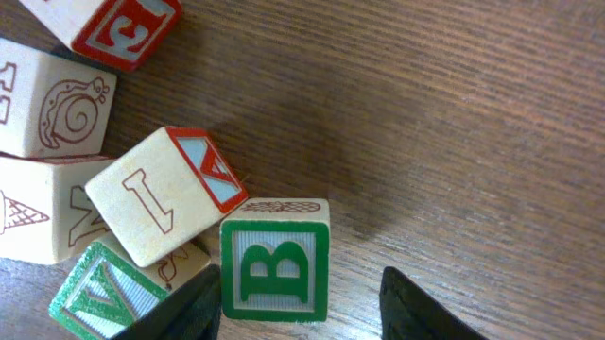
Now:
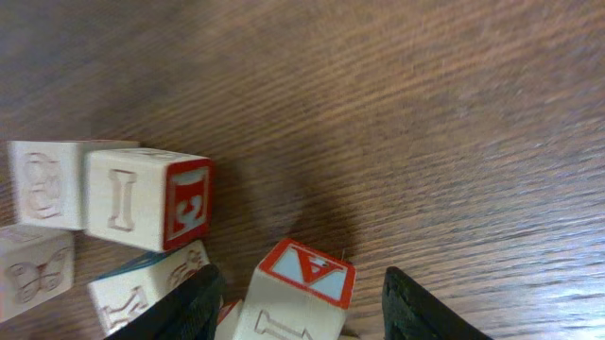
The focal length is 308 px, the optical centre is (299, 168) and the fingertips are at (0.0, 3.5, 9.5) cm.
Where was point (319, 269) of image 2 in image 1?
[218, 172]
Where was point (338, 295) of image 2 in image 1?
[223, 201]
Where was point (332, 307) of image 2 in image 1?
[212, 205]
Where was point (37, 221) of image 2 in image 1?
out of view
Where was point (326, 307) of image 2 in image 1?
[206, 202]
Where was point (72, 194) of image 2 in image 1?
out of view
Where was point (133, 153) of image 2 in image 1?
out of view
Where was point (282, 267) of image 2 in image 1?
[187, 145]
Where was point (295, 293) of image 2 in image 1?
[185, 173]
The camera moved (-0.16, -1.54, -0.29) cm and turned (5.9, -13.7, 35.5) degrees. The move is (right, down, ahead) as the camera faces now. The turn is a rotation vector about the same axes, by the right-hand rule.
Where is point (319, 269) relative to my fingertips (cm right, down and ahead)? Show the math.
Match in image 1: (218, 172)
Lens distortion: small
Without the rotation = (218, 172) rotated by (-5.9, 13.7, -35.5) degrees = (315, 225)
Disparity in y = 225 - 269 = -44 px
Pixels from centre = 225 - 168 = 57 px
Depth = (focal length · move down - pixels from centre · move ahead) / disparity = (308 · (-1.54) - 57 · (-0.29)) / (-44) = (-474.32 - (-16.53)) / (-44) = -457.79 / (-44) = 10.4 cm
Right of the camera = (x - centre x) · depth / focal length = (319 - 299) · 10.4 / 308 = 0.7 cm
Down from the camera = (y - centre y) · depth / focal length = (269 - 168) · 10.4 / 308 = 3.4 cm
Offset = (right, down, depth) - fingertips = (0.7, 3.4, 10.4) - (0.0, 3.5, 9.5) = (0.7, -0.1, 0.9) cm
Is that point where the fingertips would close? maybe
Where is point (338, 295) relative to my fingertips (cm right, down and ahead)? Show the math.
Match in image 1: (223, 201)
Lens distortion: small
Without the rotation = (223, 201) rotated by (-5.9, 13.7, -35.5) degrees = (336, 247)
Disparity in y = 247 - 295 = -48 px
Pixels from centre = 247 - 168 = 79 px
Depth = (focal length · move down - pixels from centre · move ahead) / disparity = (308 · (-1.54) - 79 · (-0.29)) / (-48) = (-474.32 - (-22.91)) / (-48) = -451.41 / (-48) = 9.4 cm
Right of the camera = (x - centre x) · depth / focal length = (338 - 299) · 9.4 / 308 = 1.2 cm
Down from the camera = (y - centre y) · depth / focal length = (295 - 168) · 9.4 / 308 = 3.9 cm
Offset = (right, down, depth) - fingertips = (1.2, 3.9, 9.4) - (0.0, 3.5, 9.5) = (1.2, 0.4, -0.1) cm
Is that point where the fingertips would close? yes
